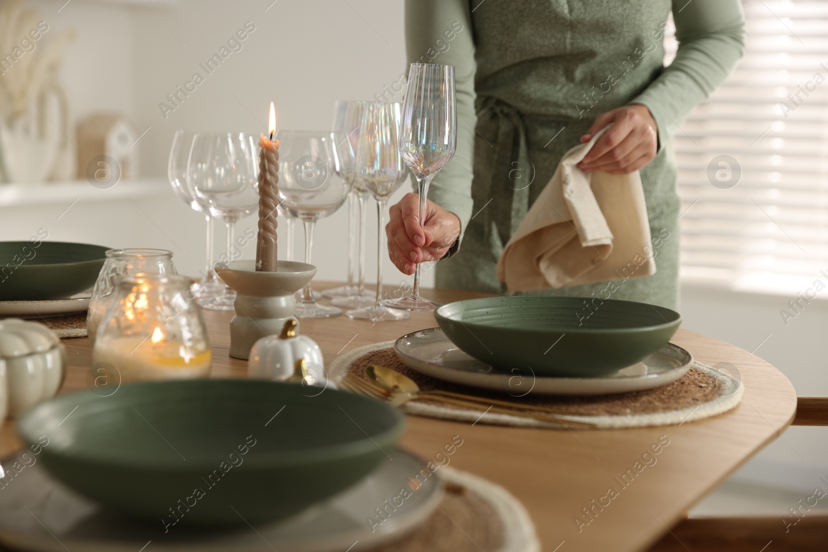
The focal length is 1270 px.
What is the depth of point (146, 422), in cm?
82.4
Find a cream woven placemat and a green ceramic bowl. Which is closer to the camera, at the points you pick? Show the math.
Cream woven placemat: at (593, 411), depth ≈ 101.5 cm
Green ceramic bowl: at (213, 448), depth ≈ 83.7 cm
Depths: 83.7 < 101.5
Answer: green ceramic bowl
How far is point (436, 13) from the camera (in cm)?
169.1
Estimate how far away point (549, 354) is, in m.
1.02
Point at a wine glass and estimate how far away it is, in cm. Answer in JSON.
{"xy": [426, 144], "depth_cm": 133.3}
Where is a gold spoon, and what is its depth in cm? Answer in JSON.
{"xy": [415, 392], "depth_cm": 103.8}
